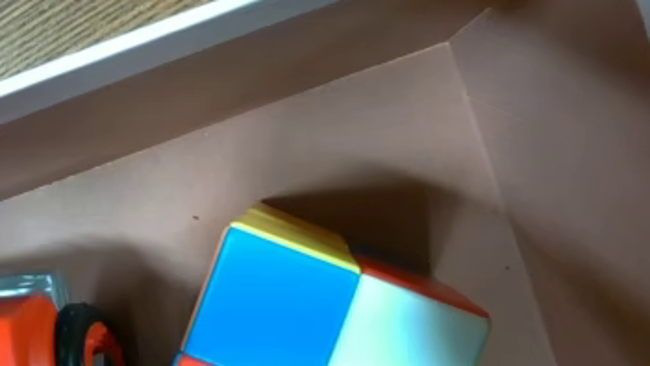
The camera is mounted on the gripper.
**Question:** which one closer to camera, point (628, 355) or point (37, 113)?
**Answer:** Point (37, 113)

**Question:** i need the depth for point (336, 89)
I need it in mm.
**Answer:** 154 mm

**Question:** How far is point (480, 219) from where the picture was taken in mm?
**Answer:** 157 mm

**Question:** Give the depth of point (526, 270) relative to the camera. I need it in mm.
**Answer:** 158 mm

**Question:** Estimate the camera's range to point (432, 305). I need it in mm.
**Answer:** 106 mm

**Question:** Can you estimate how far point (37, 113) is from point (336, 89) in mm?
**Answer:** 88 mm

**Question:** Please report the distance between the lens and point (147, 183). I need it in mm.
**Answer:** 153 mm

